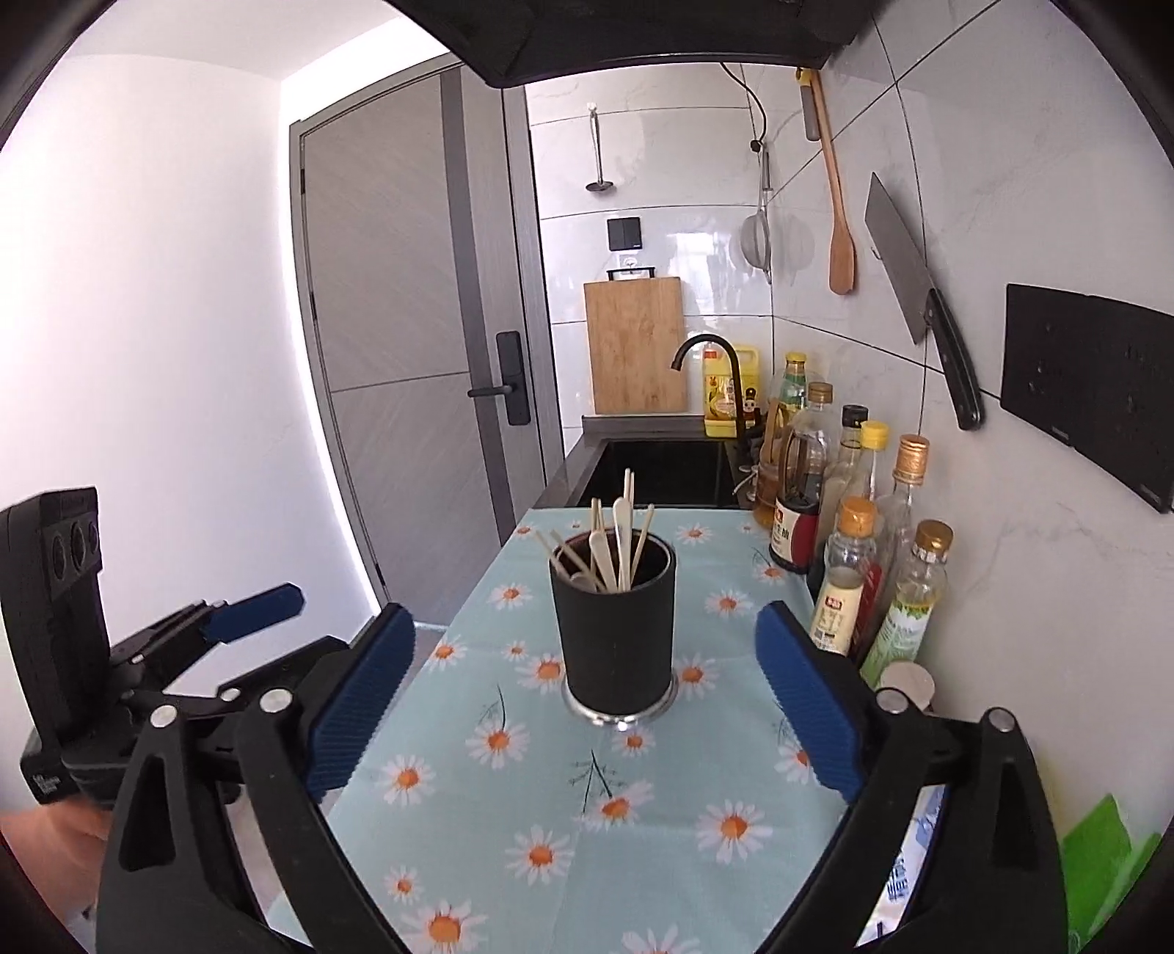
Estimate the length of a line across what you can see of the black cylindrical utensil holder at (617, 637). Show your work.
Actual span ≈ 9.9 cm
Edge pixels: (560, 638), (673, 621)
Span in the image = √((673 - 560)² + (638 - 621)²) = 114 px
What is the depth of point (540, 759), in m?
0.36
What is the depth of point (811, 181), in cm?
54.4
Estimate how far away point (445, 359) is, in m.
1.30
